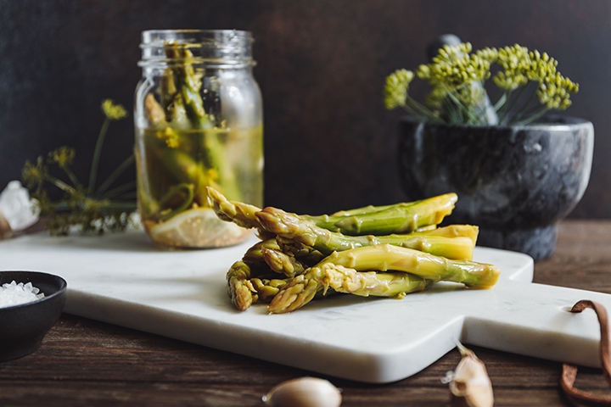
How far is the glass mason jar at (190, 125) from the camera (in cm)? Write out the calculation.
Endpoints: (198, 30), (198, 247)
Actual size ≈ 13.1 cm
Size in the image = 247 - 30 = 217 px
Focal length ≈ 1030 px
Depth = focal length × actual size / size in the image = 1030 × 13.1 / 217 = 62.2 cm
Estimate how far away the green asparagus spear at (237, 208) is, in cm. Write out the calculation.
Endpoints: (207, 186), (262, 228)
Actual size ≈ 3.7 cm
Size in the image = √((262 - 207)² + (228 - 186)²) = 69 px
Depth = focal length × actual size / size in the image = 1030 × 3.7 / 69 = 55.2 cm
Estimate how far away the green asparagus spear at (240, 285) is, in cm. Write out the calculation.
Endpoints: (237, 261), (242, 311)
Actual size ≈ 2.6 cm
Size in the image = √((242 - 237)² + (311 - 261)²) = 50 px
Depth = focal length × actual size / size in the image = 1030 × 2.6 / 50 = 53.6 cm
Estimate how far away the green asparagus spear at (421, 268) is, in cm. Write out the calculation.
Endpoints: (333, 252), (498, 277)
Actual size ≈ 8.7 cm
Size in the image = √((498 - 333)² + (277 - 252)²) = 167 px
Depth = focal length × actual size / size in the image = 1030 × 8.7 / 167 = 53.7 cm
